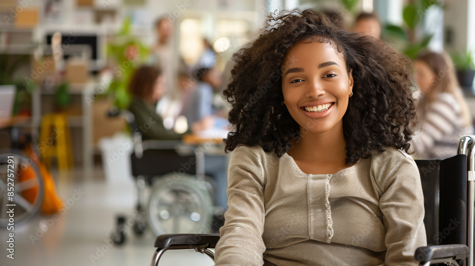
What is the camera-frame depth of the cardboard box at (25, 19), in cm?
674.2
